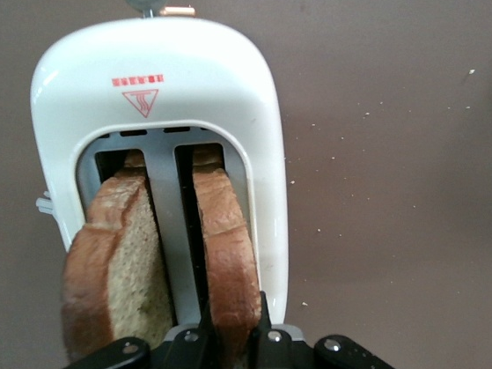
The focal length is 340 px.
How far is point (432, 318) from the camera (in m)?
0.43
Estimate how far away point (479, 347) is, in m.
0.45
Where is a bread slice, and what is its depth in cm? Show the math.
Pixel: (234, 295)
Opposite edges: (205, 263), (254, 257)
Span in pixels = √((254 − 205)² + (263 − 257)²) = 49 px
True span ≈ 1.9 cm
Distance = focal length × true span / span in pixels = 340 × 1.9 / 49 = 13.2 cm
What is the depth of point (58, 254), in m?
0.38
